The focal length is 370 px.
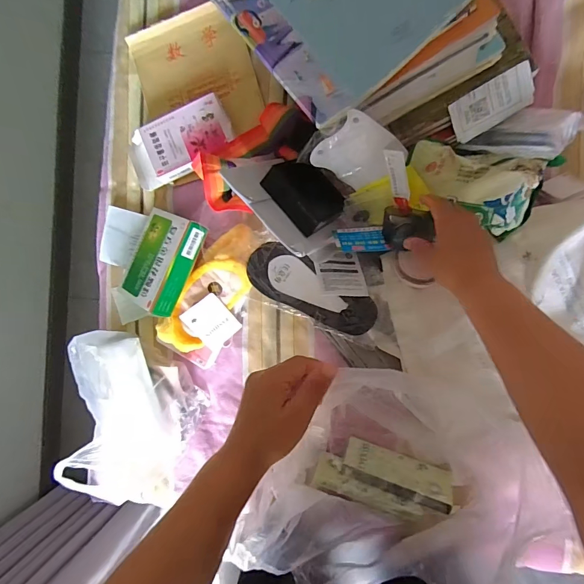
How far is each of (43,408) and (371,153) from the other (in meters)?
1.335

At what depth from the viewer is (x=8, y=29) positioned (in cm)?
106.1

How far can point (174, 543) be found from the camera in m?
0.277

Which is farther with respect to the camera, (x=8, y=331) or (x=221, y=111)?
(x=8, y=331)

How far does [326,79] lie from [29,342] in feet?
3.939

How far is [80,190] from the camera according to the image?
1.312 m

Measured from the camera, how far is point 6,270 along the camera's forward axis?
3.530 feet

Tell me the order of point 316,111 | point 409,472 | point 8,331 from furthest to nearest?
1. point 8,331
2. point 409,472
3. point 316,111

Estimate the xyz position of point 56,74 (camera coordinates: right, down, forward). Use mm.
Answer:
(-760, -702, 1208)

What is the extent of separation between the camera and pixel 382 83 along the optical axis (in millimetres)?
403

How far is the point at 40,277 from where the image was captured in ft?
3.932

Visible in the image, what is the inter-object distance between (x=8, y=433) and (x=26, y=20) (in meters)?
1.217

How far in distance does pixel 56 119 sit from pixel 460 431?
1.450m

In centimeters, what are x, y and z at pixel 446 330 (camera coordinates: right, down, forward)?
(21.2, 5.3, 51.3)

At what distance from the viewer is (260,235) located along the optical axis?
1.906 feet

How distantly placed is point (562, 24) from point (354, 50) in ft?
1.118

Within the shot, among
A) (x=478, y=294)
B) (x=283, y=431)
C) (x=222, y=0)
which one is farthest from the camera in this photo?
(x=222, y=0)

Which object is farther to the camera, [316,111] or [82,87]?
[82,87]

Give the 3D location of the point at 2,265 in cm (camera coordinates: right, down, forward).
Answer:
(-82.2, -7.6, 105.9)

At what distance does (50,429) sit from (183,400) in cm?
98.7

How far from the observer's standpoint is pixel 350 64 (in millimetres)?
408

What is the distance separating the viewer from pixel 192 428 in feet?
2.099

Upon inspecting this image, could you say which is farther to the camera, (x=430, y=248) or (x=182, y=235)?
(x=182, y=235)
